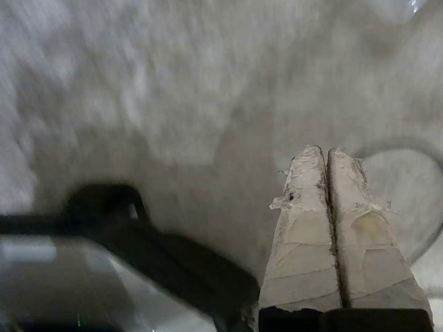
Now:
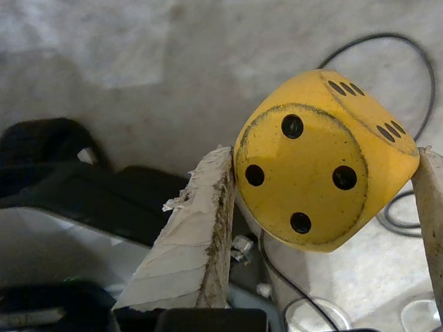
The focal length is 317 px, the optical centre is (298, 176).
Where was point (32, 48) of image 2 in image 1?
[119, 126]
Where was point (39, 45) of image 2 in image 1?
[125, 125]
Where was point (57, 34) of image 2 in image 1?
[142, 119]
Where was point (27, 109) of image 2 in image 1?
[98, 174]
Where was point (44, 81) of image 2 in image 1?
[118, 153]
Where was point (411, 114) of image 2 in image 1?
[429, 216]
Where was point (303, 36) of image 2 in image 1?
[337, 139]
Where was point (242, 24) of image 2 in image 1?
[288, 126]
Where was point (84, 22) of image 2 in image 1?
[164, 112]
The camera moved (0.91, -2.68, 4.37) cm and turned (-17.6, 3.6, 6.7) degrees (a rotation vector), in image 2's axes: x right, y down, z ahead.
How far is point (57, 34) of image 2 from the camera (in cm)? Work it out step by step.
Match in image 1: (142, 119)
Lens distortion: small
With the camera's turn undone = (142, 119) rotated by (17.6, -3.6, -6.7) degrees = (86, 29)
Shift in x = 86 - 57 = 29 px
Pixels from centre = 86 - 298 = -212 px
Depth = (focal length * move right - pixels from centre * move ahead) / shift = (317 * 0.91 - (-212) * 4.37) / 29 = (288.47 - (-926.44)) / 29 = 1214.91 / 29 = 41.9 cm
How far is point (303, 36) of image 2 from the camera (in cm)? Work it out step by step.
Match in image 1: (337, 139)
Lens distortion: small
With the camera's turn undone = (337, 139) rotated by (17.6, -3.6, -6.7) degrees = (308, 30)
Shift in y = 30 - 36 = -6 px, too small to triangulate
Estimated depth ≈ 43.3 cm
